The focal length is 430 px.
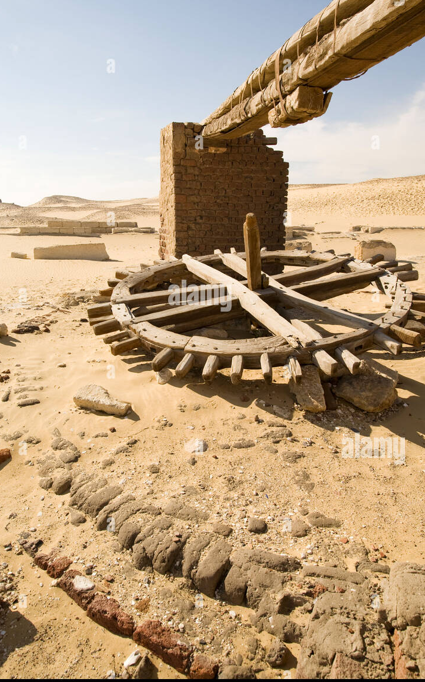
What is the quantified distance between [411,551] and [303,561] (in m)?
0.62

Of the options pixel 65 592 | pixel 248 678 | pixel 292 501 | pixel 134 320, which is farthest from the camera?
pixel 134 320

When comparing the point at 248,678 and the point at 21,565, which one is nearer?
the point at 248,678

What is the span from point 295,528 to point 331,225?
25.1 metres

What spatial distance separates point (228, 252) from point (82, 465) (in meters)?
5.47

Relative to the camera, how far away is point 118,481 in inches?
121

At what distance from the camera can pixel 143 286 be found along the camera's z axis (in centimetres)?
627

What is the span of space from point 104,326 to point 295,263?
3.46 m

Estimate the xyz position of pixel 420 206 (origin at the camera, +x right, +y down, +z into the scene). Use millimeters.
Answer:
(13989, -9082, 28962)

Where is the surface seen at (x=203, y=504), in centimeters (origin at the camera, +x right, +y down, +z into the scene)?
(-6, 106, 286)

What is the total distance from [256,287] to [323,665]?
12.6 ft

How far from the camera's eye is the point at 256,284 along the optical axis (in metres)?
5.15

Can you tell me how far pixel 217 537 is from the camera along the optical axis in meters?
2.59

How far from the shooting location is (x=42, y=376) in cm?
474

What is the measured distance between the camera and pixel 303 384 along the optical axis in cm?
389

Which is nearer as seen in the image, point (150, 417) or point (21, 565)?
point (21, 565)

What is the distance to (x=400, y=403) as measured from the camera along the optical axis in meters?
4.07

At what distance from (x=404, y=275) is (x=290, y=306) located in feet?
7.63

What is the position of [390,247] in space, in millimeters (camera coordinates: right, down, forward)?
(4908, -2613, 11934)

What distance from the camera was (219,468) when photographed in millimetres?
3214

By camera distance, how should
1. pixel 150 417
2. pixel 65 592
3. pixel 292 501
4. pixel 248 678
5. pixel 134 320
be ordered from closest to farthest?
pixel 248 678
pixel 65 592
pixel 292 501
pixel 150 417
pixel 134 320

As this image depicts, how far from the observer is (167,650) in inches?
79.5

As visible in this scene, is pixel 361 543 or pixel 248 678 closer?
pixel 248 678
